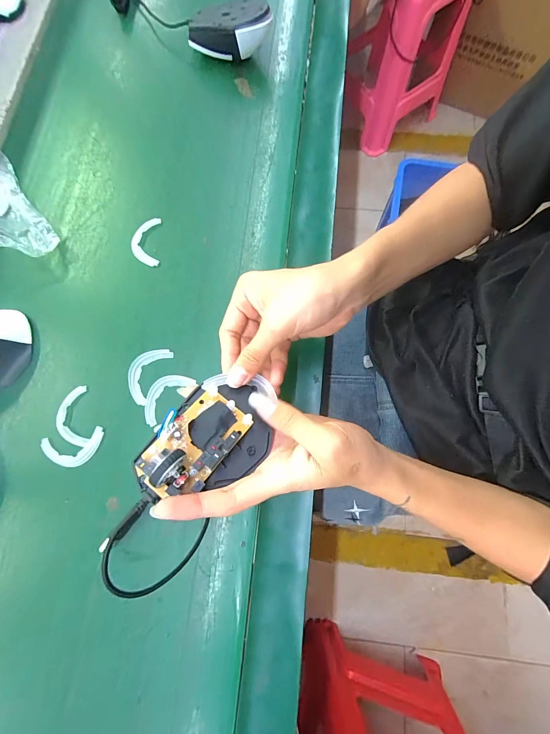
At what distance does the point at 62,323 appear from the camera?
339 millimetres

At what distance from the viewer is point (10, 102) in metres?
0.407

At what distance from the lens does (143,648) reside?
26.3 centimetres

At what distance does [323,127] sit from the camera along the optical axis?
383 mm

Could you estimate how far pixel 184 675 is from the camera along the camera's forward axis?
259 mm

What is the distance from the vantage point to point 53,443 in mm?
307

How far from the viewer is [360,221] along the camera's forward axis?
3.983 feet

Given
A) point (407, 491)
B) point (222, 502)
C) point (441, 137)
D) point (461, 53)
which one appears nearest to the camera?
point (222, 502)

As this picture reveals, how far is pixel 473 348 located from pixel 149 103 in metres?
0.539

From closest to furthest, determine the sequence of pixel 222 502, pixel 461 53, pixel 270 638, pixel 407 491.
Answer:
pixel 222 502
pixel 407 491
pixel 270 638
pixel 461 53

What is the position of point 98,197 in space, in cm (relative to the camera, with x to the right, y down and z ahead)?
(-22.2, -21.3, 37.5)

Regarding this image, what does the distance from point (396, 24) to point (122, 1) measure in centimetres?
88.8

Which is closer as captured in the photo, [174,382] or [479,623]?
[174,382]

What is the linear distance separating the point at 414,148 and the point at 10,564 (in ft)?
5.691

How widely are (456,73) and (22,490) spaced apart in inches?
71.58

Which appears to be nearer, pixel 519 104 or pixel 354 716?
pixel 519 104

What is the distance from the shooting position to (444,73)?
1.114m

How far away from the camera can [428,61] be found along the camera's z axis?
40.37 inches

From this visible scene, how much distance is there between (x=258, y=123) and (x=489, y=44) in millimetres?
1306

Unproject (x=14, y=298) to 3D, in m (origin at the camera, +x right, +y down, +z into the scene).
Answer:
(-0.300, -0.079, 0.343)

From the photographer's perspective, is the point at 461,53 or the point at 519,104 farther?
the point at 461,53

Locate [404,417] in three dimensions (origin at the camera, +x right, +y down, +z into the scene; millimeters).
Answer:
(134, 52, 307)

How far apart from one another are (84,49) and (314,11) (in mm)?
434
